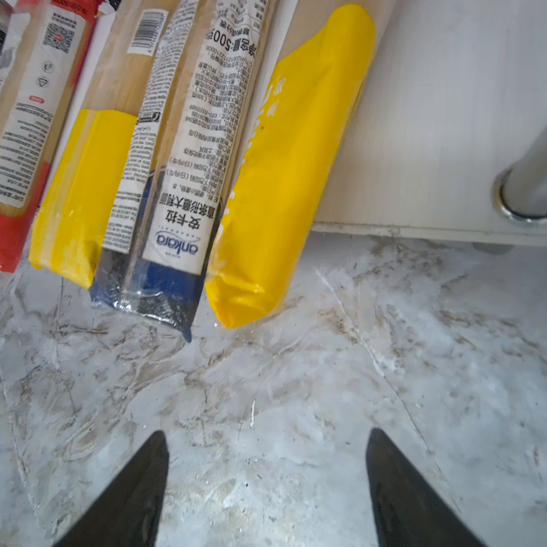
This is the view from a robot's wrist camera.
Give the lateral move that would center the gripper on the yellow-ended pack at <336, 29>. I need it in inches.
right: 1.4
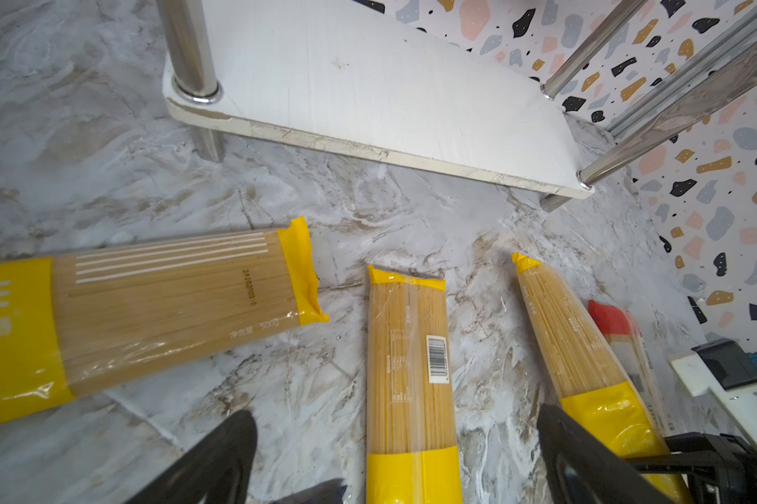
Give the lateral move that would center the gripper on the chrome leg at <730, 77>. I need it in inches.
right: 13.0
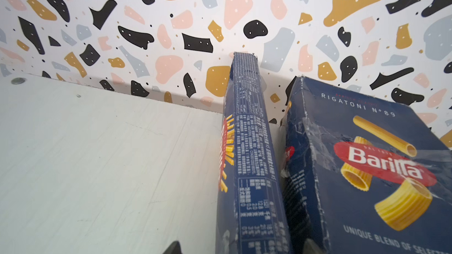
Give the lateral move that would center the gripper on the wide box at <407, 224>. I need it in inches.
right: 4.0
